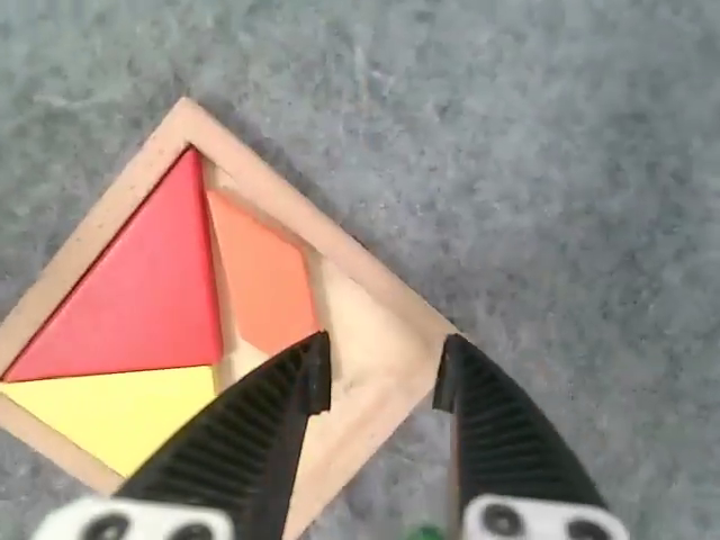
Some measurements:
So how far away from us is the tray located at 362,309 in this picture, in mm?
180 mm.
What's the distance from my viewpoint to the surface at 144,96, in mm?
164 mm.
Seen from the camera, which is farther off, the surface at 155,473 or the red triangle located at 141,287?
The red triangle located at 141,287.
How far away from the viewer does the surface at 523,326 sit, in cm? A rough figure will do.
19 cm.
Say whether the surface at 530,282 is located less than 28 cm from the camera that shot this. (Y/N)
Y.
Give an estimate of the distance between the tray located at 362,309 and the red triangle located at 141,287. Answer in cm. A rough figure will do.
7 cm.
